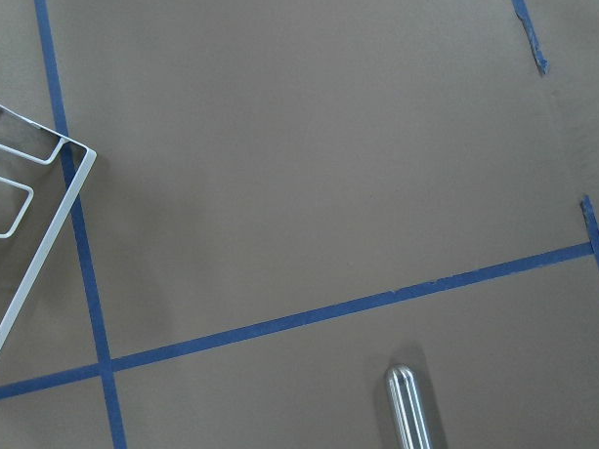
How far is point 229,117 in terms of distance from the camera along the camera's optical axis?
14.98 inches

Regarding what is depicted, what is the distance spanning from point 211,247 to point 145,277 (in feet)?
0.19

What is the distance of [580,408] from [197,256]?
1.048ft

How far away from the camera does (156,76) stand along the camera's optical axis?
38.7 cm

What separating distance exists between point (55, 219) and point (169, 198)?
0.301 feet

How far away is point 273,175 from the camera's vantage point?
0.37 m

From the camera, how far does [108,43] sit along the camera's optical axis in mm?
392

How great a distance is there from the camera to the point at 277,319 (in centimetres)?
36.0

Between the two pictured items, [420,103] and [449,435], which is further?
[420,103]

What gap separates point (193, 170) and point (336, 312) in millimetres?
164

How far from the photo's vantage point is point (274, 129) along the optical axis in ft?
1.24

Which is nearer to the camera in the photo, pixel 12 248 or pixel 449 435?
pixel 449 435

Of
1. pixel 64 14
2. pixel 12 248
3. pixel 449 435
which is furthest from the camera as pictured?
pixel 64 14

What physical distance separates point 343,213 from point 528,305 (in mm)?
161

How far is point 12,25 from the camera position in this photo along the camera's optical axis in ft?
1.30

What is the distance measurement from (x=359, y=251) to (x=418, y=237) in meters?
0.05

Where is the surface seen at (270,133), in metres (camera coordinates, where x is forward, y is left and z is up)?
(0.378, 0.024, 0.076)

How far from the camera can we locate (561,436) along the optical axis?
1.124 feet

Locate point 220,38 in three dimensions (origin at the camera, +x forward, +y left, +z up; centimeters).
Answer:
(38.9, 6.8, 15.9)

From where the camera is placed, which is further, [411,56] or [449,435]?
[411,56]

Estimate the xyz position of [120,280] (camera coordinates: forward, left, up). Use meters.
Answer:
(0.367, 0.144, -0.045)

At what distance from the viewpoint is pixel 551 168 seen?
0.37 m

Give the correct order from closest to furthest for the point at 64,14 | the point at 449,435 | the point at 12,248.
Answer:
the point at 449,435 < the point at 12,248 < the point at 64,14
